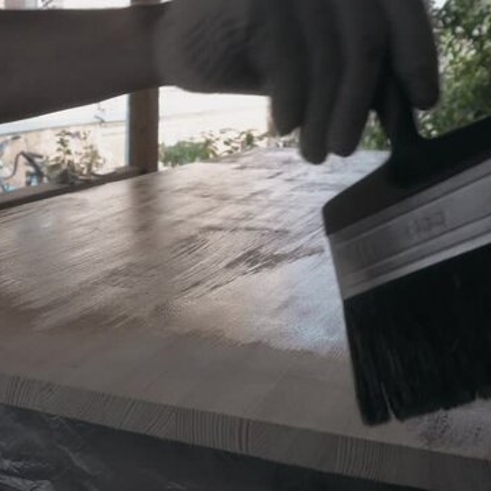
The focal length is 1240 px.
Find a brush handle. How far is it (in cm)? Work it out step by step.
Position in the image: (401, 132)
Endpoints: (386, 77), (413, 182)
Size in the image = √((413 − 386)² + (182 − 77)²) = 108 px
Real size ≈ 6.6 cm
Distance = focal length × real size ÷ size in the image = 1240 × 6.6 ÷ 108 = 75.8 cm
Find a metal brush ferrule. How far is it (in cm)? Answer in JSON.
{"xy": [441, 224], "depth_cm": 74.1}
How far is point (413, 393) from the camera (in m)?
0.73
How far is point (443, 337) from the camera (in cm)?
74.1
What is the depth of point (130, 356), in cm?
83.9
